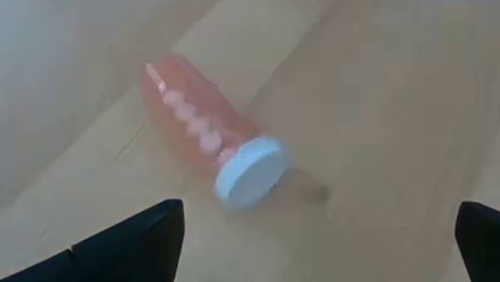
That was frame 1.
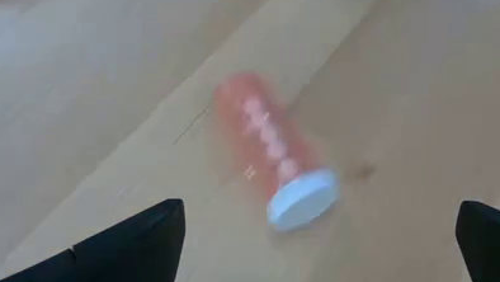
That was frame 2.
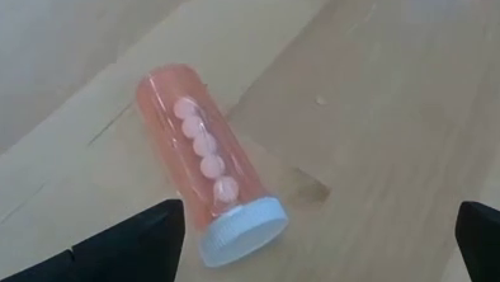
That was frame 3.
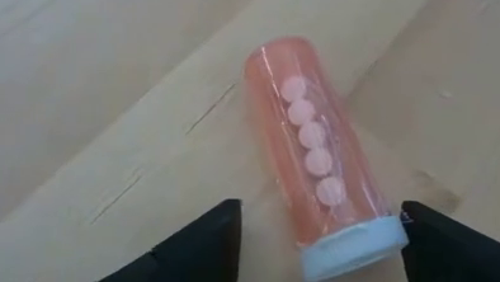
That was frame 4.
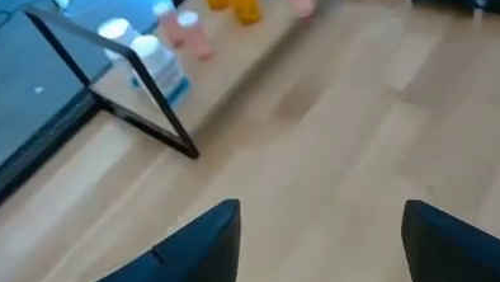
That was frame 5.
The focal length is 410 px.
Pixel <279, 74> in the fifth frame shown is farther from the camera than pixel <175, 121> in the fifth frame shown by 11 centimetres.
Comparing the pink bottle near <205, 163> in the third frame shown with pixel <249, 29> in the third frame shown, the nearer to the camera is the pink bottle near <205, 163> in the third frame shown.
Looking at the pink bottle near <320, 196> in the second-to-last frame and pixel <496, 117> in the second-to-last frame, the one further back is pixel <496, 117> in the second-to-last frame.
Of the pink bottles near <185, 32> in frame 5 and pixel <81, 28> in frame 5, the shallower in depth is pixel <81, 28> in frame 5.
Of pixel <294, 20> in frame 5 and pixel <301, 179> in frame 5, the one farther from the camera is pixel <294, 20> in frame 5.
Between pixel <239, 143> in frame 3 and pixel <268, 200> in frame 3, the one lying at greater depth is pixel <239, 143> in frame 3.
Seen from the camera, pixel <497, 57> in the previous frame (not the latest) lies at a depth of 14 centimetres.
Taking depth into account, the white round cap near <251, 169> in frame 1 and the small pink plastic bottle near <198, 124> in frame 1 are 3 centimetres apart.
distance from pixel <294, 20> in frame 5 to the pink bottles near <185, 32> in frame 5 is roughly 15 centimetres
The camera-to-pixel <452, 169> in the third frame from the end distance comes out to 15 centimetres.
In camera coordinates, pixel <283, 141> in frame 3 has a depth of 15 centimetres.
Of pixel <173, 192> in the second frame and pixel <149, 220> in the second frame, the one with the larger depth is pixel <173, 192> in the second frame.
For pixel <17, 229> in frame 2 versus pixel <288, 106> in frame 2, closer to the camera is pixel <17, 229> in frame 2.
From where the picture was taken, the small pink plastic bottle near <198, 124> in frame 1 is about 16 centimetres away.
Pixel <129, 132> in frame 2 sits 18 centimetres from the camera.
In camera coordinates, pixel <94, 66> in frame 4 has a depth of 13 centimetres.
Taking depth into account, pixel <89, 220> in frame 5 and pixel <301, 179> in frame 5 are 27 centimetres apart.
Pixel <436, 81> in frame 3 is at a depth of 17 centimetres.
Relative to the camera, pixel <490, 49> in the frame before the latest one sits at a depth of 14 centimetres.
